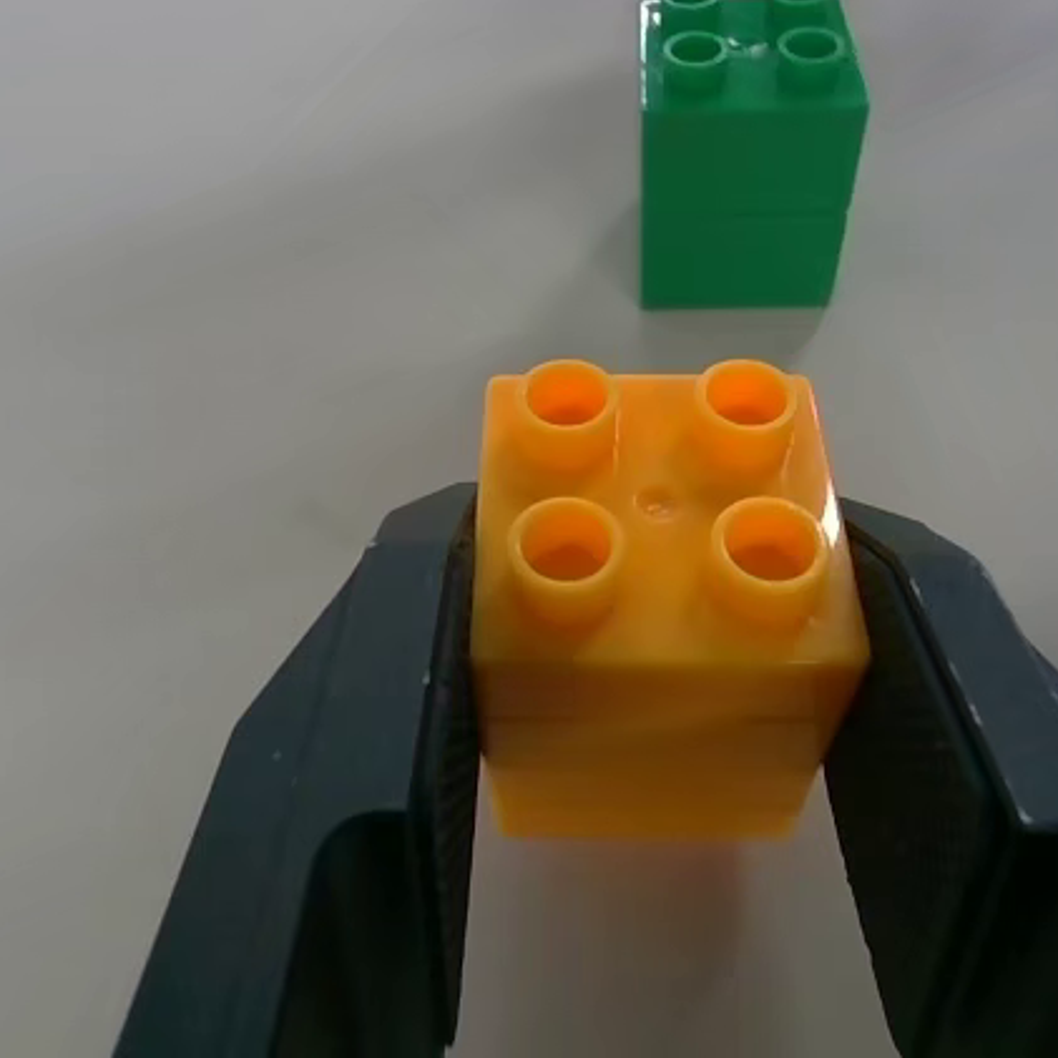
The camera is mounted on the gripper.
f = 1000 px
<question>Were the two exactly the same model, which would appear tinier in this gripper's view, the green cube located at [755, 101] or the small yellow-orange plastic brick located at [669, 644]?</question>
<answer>The green cube</answer>
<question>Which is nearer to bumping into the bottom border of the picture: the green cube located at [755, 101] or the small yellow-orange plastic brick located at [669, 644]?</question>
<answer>The small yellow-orange plastic brick</answer>
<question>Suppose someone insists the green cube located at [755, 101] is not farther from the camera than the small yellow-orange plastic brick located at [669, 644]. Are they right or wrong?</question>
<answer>Wrong</answer>
